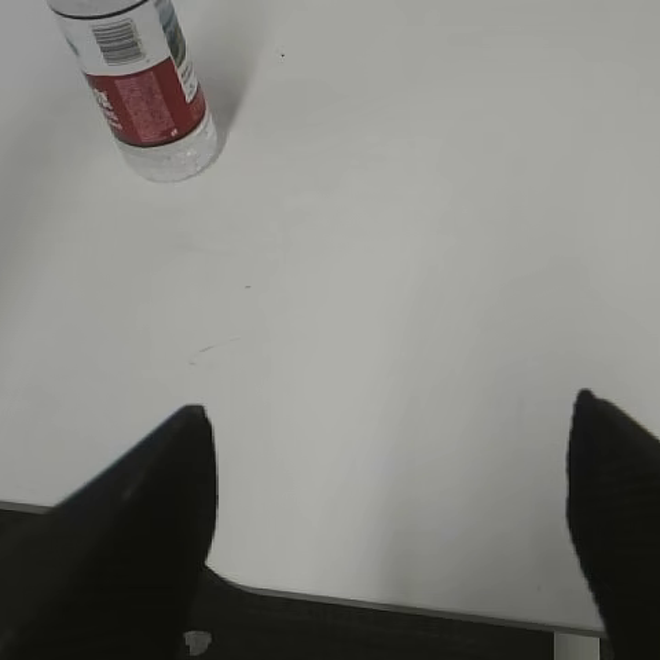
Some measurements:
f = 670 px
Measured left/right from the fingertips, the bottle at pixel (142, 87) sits 0.136 m to the left.
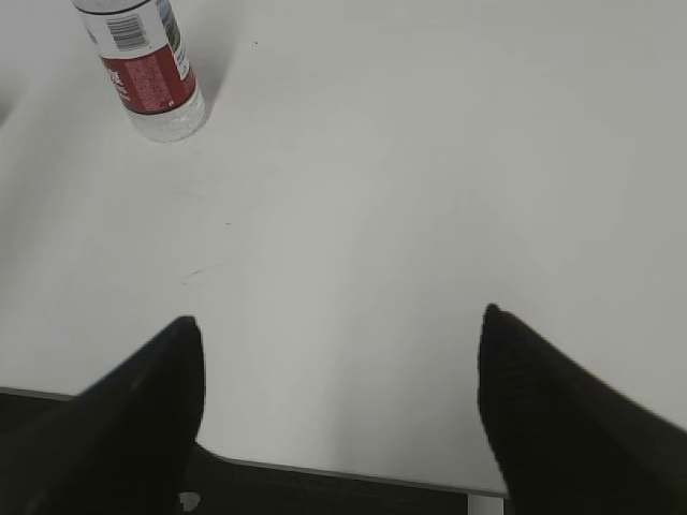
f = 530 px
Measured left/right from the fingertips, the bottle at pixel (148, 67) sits 0.134 m to the left.
